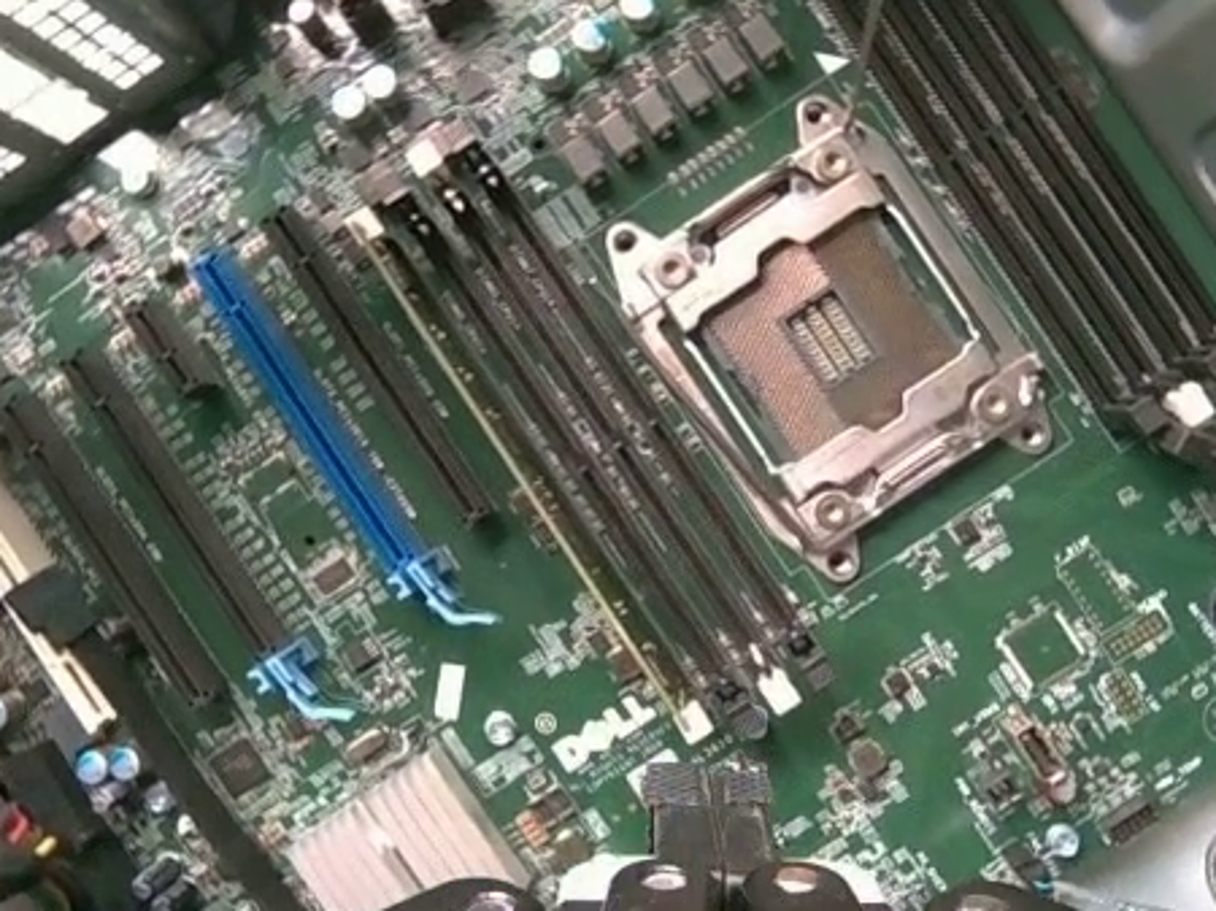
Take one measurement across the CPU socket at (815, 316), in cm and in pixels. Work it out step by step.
Real size ≈ 8.4 cm
Edge pixels: (731, 192), (928, 482)
Size in pixels = √((928 − 731)² + (482 − 192)²) = 351 px
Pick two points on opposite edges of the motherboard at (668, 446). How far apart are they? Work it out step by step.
Real size ≈ 31.0 cm
Edge pixels: (109, 816), (1139, 136)
Size in pixels = √((1139 − 109)² + (816 − 136)²) = 1234 px
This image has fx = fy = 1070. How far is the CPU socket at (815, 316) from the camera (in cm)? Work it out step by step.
Depth = focal length × real size / size in pixels = 1070 × 8.4 / 351 = 25.6 cm
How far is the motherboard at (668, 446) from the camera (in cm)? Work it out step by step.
Depth = focal length × real size / size in pixels = 1070 × 31.0 / 1234 = 26.9 cm
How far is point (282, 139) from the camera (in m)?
0.266
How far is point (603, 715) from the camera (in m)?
0.265
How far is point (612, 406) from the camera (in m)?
0.263
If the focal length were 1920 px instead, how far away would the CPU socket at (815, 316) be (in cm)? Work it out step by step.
Depth = focal length × real size / size in pixels = 1920 × 8.4 / 351 = 45.9 cm
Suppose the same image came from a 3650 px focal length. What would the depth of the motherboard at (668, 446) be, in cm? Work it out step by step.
Depth = focal length × real size / size in pixels = 3650 × 31.0 / 1234 = 91.7 cm
